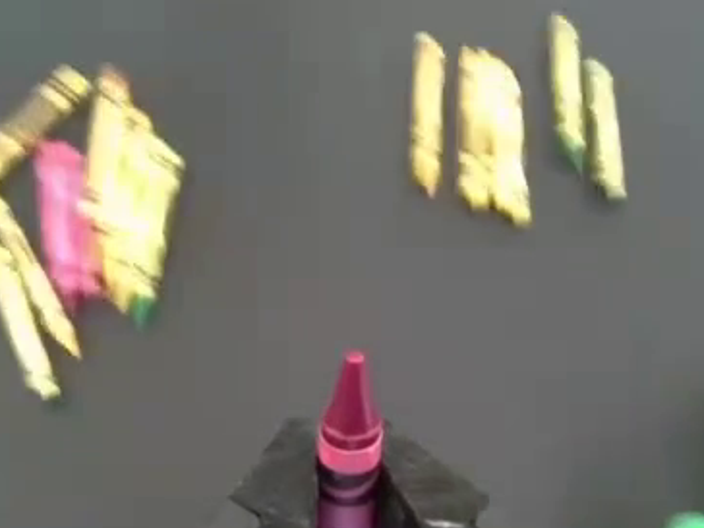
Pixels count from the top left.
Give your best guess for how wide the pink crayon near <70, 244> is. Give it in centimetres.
I'd estimate 2.4 cm.
